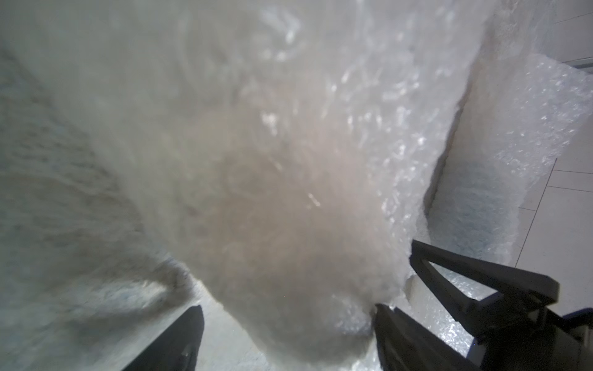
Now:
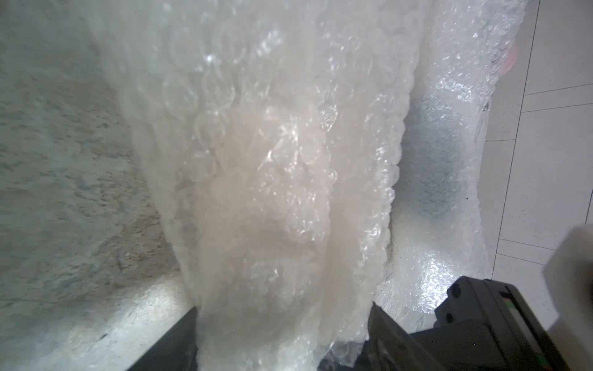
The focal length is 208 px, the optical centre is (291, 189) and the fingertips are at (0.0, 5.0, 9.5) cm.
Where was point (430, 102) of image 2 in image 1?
[483, 169]
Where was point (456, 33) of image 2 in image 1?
[525, 112]
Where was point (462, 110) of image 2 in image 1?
[514, 185]
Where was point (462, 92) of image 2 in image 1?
[517, 168]
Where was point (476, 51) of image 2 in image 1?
[540, 132]
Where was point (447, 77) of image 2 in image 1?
[506, 151]
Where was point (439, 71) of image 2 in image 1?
[500, 143]
